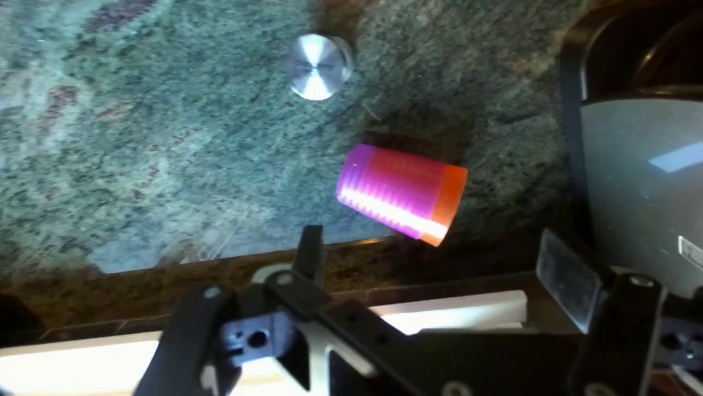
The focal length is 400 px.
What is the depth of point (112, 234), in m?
0.45
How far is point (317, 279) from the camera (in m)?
0.14
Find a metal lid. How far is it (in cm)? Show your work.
Position in the image: (318, 66)
Edge pixels: (314, 99), (323, 36)
Size in the image = sqrt((323 - 314)**2 + (99 - 36)**2) = 64 px
True size ~ 4.3 cm
Depth = focal length * true size / size in the image = 400 * 4.3 / 64 = 26.9 cm
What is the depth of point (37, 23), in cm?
37.5
